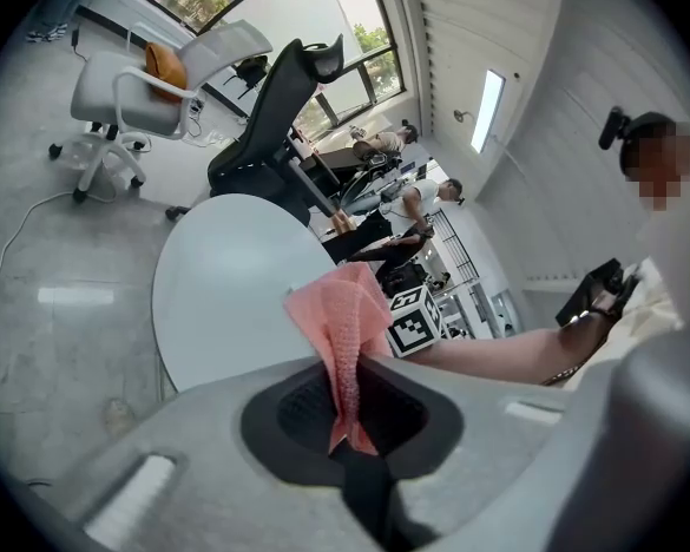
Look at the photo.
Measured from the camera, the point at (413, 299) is 25.3 cm away.
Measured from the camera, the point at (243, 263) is 24.4 cm away.
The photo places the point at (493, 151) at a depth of 182.5 cm.
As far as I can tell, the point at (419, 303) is 22.8 cm from the camera.
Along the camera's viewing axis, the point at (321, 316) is 10.2 cm out.
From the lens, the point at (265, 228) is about 32.3 cm away.
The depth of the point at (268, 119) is 52.4 cm.
